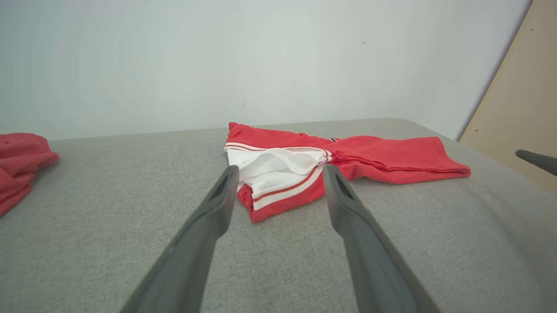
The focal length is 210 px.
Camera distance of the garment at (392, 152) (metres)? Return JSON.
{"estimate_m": 0.38}
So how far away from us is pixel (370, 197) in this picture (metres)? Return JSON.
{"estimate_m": 0.30}
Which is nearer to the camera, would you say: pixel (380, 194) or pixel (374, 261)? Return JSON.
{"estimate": "pixel (374, 261)"}
